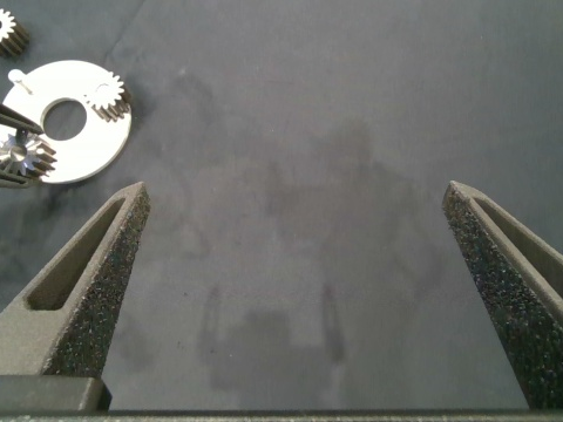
(1) need distance the surface at <516, 22> to the surface at <558, 292>
[metres]
Solution: ~0.478 meters.
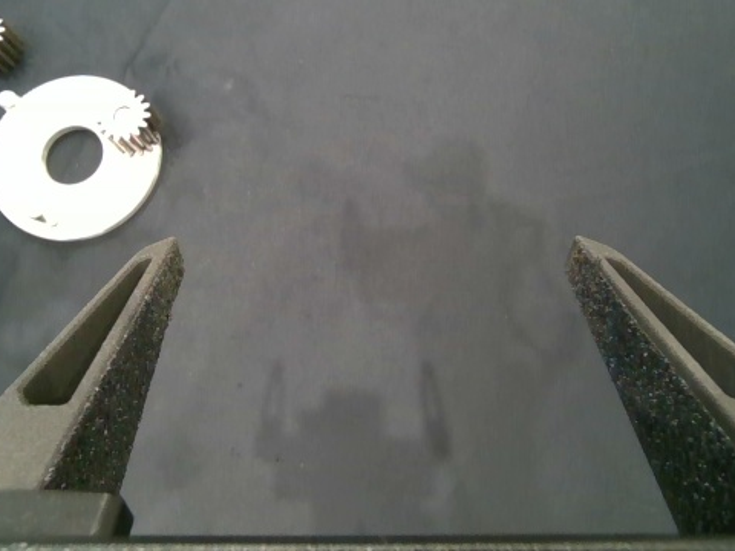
(2) need distance the surface at <202, 424> to the surface at <721, 518>
[metres]
Solution: ~0.324 meters.
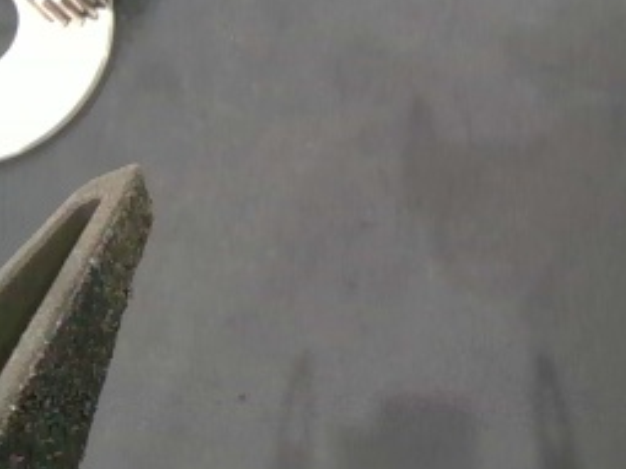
(3) need distance the surface at <204, 15> to the surface at <551, 251>
[metres]
Solution: ~0.204 meters.
